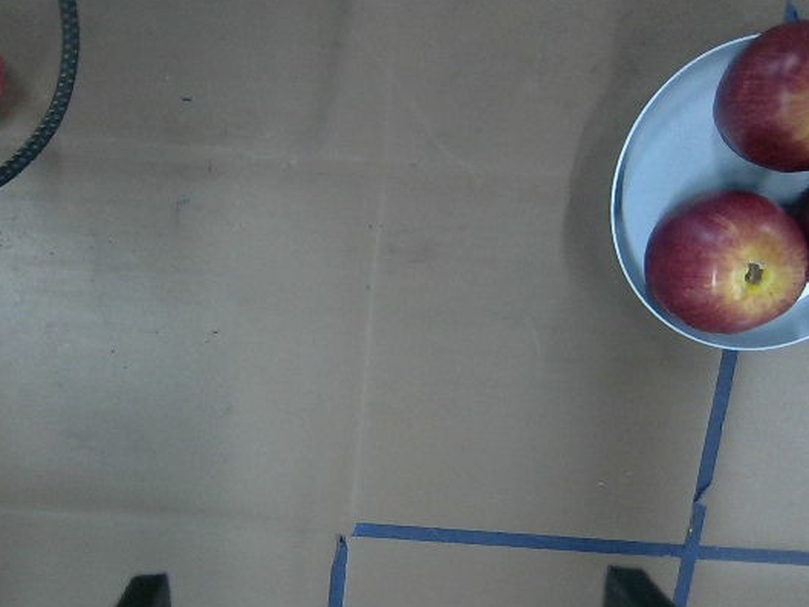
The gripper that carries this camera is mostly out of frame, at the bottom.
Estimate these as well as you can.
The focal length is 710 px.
Input: the plate at (x=675, y=156) relative to the jaws, all three axes please
Round it.
Output: Right: 19 cm / up: 14 cm / forward: 27 cm
Input: Is the apple at (x=727, y=263) rightward of where the gripper currently is?
Output: Yep
Input: How deep is the apple at (x=727, y=263) relative to the fingertips, in the gripper's pointing direction? Round it.
Output: About 22 cm
Input: Based on the wrist camera, what up or down move of the end effector aligns it with the apple at (x=727, y=263)? Round it.
Output: Up: 7 cm
